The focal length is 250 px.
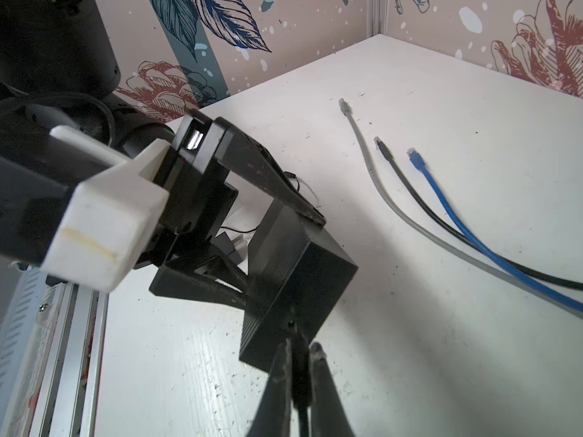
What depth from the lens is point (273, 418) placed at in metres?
0.062

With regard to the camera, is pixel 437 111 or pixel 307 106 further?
pixel 307 106

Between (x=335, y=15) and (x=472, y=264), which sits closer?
(x=472, y=264)

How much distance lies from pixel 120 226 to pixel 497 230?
1.069 feet

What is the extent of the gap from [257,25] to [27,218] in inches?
27.22

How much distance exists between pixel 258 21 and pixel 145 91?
31.5 centimetres

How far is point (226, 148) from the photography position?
0.141m

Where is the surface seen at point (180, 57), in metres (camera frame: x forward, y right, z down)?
(0.581, -0.259, -0.354)

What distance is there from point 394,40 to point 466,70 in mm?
238

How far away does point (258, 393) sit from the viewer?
0.710 feet

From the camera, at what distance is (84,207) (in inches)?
2.96

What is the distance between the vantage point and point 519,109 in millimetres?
360

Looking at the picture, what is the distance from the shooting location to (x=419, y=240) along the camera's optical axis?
0.879 feet

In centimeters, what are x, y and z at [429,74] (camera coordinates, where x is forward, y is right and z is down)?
(47.6, 27.7, -27.0)

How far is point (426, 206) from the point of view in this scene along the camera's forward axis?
11.34 inches

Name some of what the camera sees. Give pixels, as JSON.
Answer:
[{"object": "black cable", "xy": [385, 149]}, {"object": "grey cable", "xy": [347, 107]}, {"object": "blue cable", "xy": [421, 164]}]

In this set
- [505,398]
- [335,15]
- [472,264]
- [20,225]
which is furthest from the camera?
[335,15]

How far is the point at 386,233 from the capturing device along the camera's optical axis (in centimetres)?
28.2
